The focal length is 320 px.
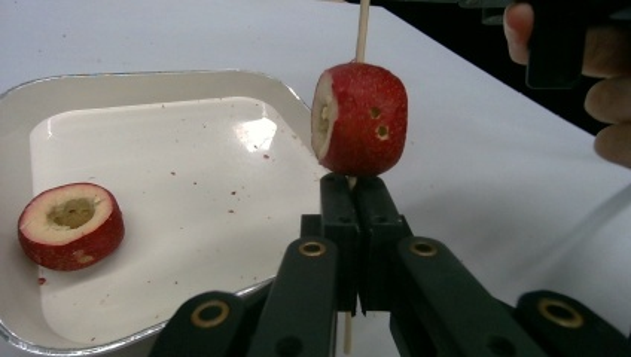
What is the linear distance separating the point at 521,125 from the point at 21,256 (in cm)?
38.4

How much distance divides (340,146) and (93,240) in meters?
0.093

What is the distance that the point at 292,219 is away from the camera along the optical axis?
15.8 cm

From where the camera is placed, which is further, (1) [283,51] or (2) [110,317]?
(1) [283,51]

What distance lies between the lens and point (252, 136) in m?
0.197

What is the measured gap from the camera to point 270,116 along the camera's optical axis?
0.217 m

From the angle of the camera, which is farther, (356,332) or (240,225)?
(240,225)

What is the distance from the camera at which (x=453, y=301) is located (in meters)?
0.051

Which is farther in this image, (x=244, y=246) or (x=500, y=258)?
(x=500, y=258)

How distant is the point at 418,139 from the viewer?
0.831ft

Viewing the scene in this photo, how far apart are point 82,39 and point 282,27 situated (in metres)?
0.191

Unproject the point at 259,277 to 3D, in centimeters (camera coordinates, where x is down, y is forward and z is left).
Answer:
(4.0, 13.2, 2.3)

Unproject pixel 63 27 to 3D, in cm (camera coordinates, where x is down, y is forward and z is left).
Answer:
(-11.3, 23.9, 18.9)

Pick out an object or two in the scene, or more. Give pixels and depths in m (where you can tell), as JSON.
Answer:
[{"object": "thin wooden skewer", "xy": [362, 30]}, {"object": "white foil-rimmed tray", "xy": [149, 82], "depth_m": 0.191}]

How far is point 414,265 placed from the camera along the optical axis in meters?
0.060

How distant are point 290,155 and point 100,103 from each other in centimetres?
11.1

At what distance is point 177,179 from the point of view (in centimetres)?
15.8

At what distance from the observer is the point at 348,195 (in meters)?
0.083
